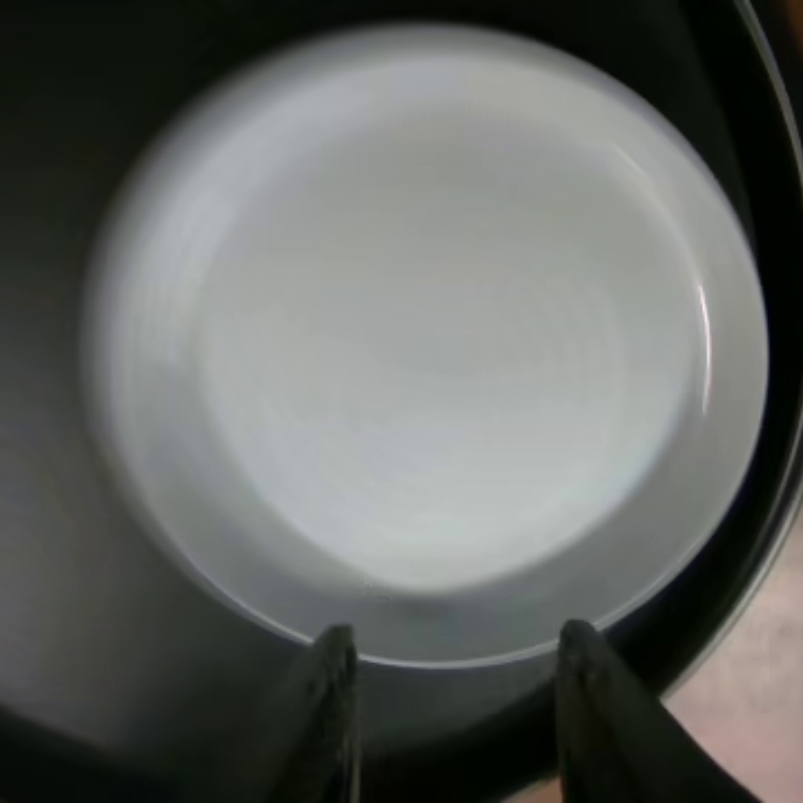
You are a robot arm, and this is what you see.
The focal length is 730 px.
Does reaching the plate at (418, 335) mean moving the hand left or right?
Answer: Left.
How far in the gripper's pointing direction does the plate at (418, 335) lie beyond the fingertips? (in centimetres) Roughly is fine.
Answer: Around 14 cm.
